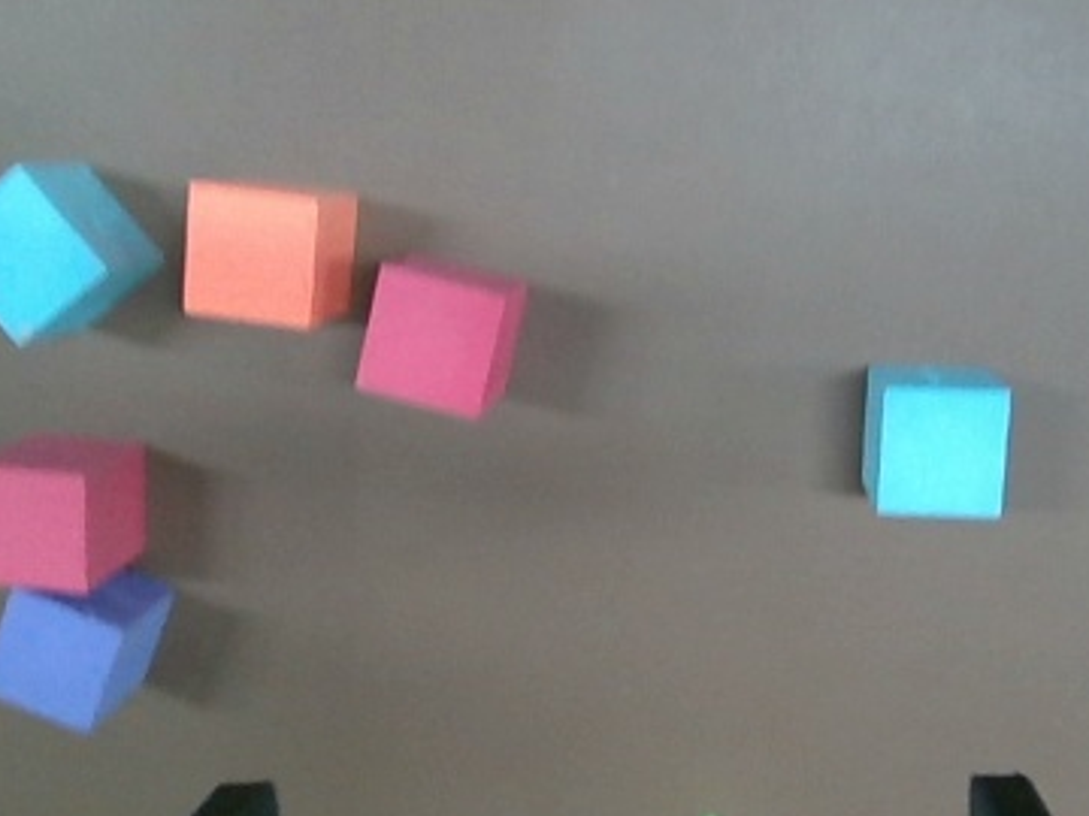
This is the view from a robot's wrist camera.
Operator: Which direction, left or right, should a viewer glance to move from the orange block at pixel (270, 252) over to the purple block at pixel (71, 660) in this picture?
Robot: left
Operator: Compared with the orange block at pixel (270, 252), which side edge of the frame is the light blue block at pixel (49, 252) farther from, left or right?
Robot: right
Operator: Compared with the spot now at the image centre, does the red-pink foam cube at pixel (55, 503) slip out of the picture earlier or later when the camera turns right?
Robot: earlier
